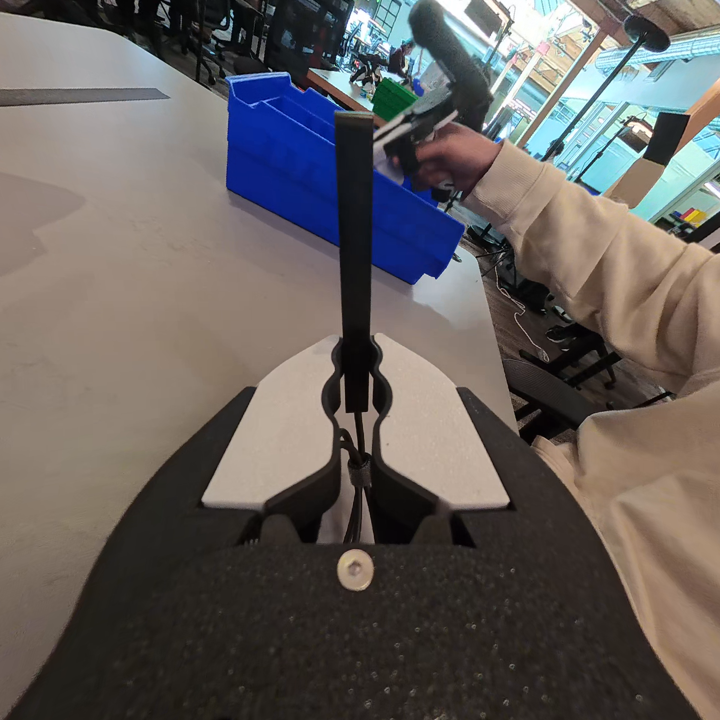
Give me the depth of the blue bin at (295,163).
=> 12.8 inches
Give me the depth of point (228,222).
=> 12.6 inches
Give me the depth of the cream sleeve at (603,272).
=> 15.3 inches
Give me the depth of the long black USB hub at (354,242).
=> 3.8 inches
Give me the depth of the white table at (135,272).
=> 8.9 inches
Give me the depth of point (602,15).
=> 163.4 inches
